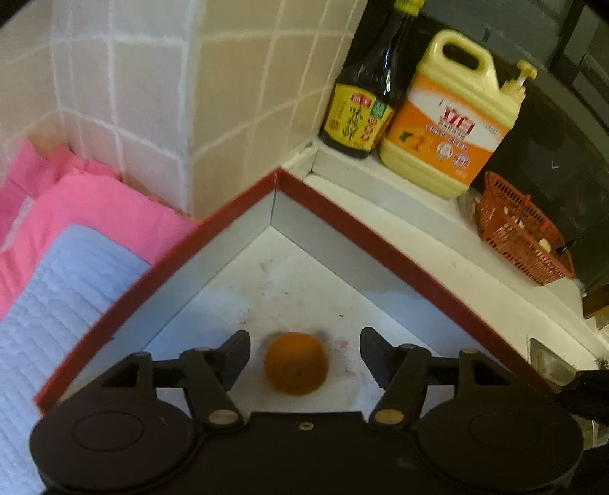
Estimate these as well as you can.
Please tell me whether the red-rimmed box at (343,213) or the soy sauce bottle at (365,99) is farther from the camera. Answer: soy sauce bottle
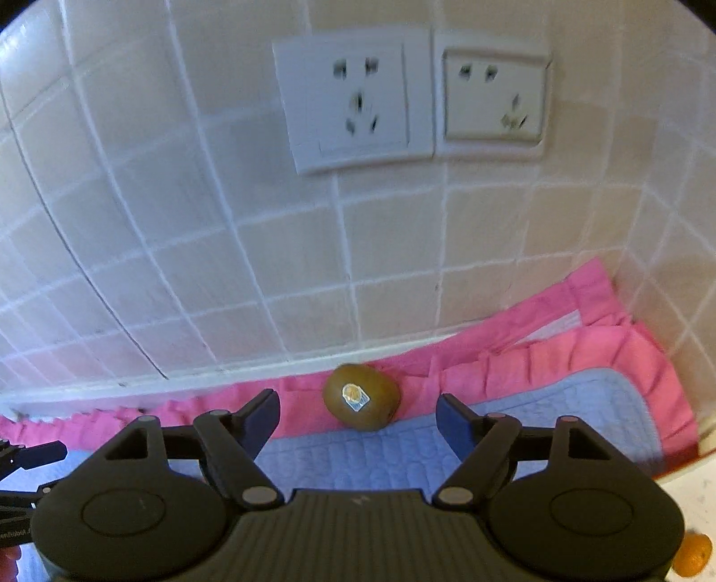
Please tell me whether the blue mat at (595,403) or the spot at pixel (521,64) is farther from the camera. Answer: blue mat at (595,403)
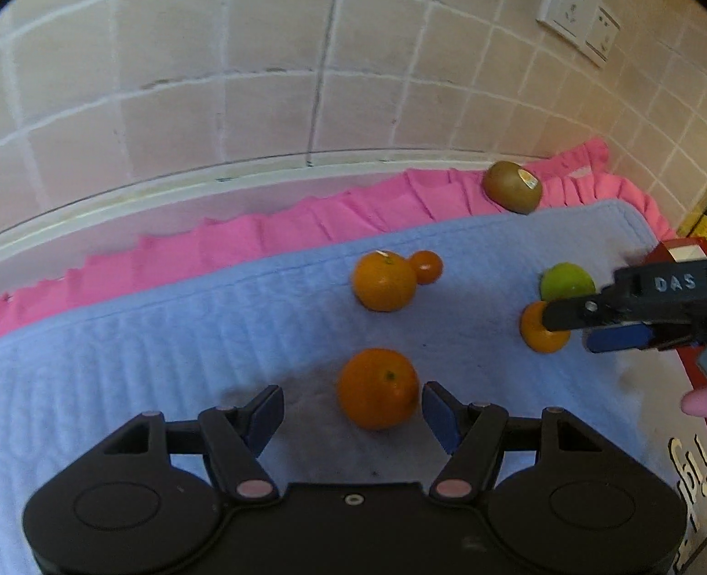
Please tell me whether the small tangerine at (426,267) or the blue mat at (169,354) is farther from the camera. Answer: small tangerine
